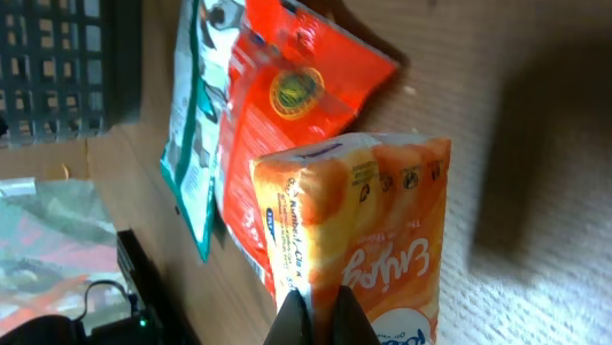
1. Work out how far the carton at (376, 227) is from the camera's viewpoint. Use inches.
3.5 inches.
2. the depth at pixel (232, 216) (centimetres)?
23.4 centimetres.
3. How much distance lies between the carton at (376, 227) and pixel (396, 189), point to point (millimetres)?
11 millimetres.
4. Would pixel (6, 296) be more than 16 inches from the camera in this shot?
Yes.
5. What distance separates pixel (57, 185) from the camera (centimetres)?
88.2 centimetres.
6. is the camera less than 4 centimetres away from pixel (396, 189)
No.
